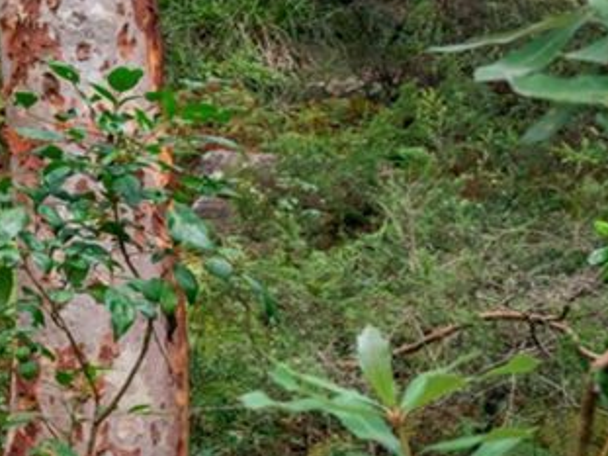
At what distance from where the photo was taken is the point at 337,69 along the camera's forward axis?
387 inches

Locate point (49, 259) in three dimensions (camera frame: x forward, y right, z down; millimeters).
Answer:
(2518, -475, 59)

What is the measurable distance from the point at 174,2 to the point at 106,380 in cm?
741

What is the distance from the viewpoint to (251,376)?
4.95 m

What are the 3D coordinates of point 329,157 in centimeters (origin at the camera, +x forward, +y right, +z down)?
(729, 13, -38)

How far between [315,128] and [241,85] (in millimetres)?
887

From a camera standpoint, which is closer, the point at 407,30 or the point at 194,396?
the point at 194,396

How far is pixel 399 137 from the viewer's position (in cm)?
795

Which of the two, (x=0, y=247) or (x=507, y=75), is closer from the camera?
(x=507, y=75)

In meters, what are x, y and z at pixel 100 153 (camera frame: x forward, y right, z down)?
(2.44, -0.37, -0.13)

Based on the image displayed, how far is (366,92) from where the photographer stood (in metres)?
9.61

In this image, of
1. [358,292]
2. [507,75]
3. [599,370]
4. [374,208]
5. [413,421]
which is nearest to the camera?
[507,75]

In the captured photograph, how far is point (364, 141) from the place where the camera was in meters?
7.68

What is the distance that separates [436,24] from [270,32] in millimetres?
2081

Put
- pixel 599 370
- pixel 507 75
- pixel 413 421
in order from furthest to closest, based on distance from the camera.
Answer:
pixel 413 421 > pixel 599 370 > pixel 507 75

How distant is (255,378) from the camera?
4938mm

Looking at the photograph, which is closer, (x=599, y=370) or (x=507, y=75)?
(x=507, y=75)

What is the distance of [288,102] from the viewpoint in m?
9.51

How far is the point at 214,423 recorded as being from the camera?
4.79 meters

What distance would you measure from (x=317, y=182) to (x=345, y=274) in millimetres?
1585

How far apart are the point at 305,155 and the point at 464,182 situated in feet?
3.27

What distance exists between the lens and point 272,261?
5.54 metres

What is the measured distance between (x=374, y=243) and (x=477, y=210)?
2.19 ft
